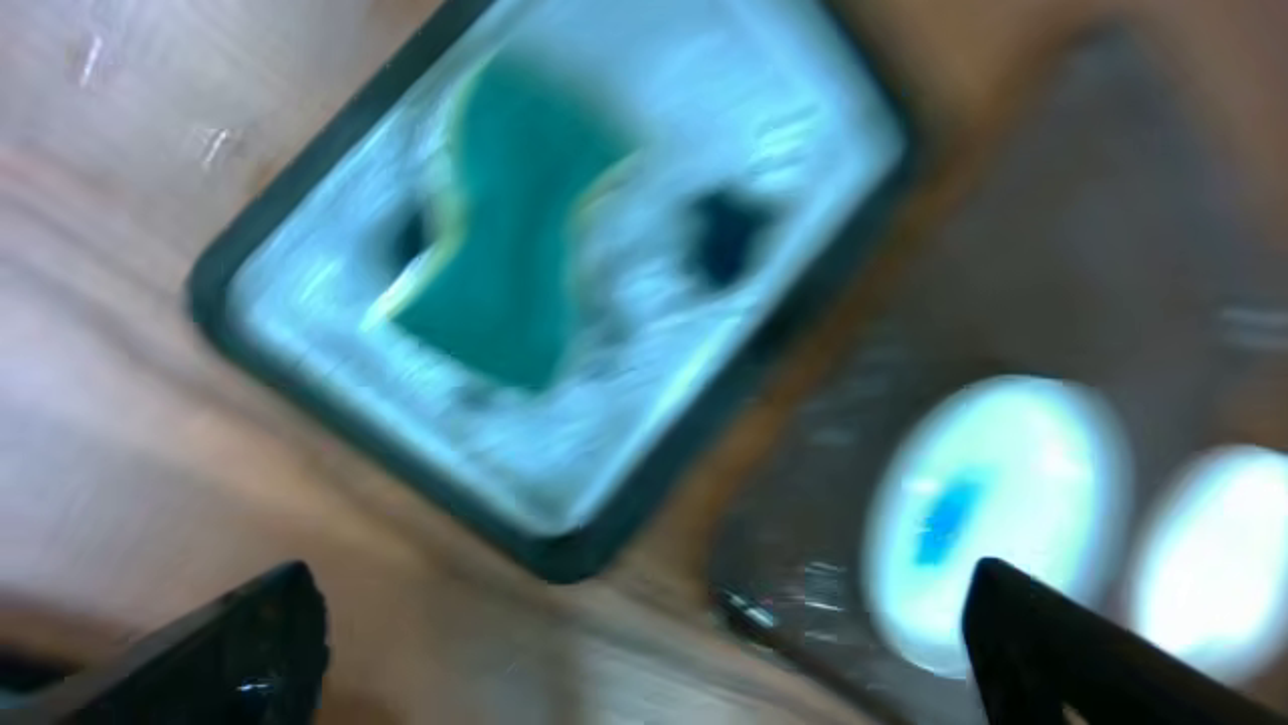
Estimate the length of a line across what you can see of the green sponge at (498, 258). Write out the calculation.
Actual size ≈ 12.0 cm
Edge pixels: (459, 360), (567, 83)
Apparent size = √((567 - 459)² + (360 - 83)²) = 297 px
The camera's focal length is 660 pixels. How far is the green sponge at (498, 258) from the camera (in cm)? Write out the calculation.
Distance from the camera = focal length · actual size / apparent size = 660 · 12.0 / 297 = 26.7 cm
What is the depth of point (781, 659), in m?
0.360
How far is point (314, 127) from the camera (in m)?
0.238
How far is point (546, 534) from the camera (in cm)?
29.5
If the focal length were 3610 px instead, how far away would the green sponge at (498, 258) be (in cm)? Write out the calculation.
Distance from the camera = focal length · actual size / apparent size = 3610 · 12.0 / 297 = 145.9 cm
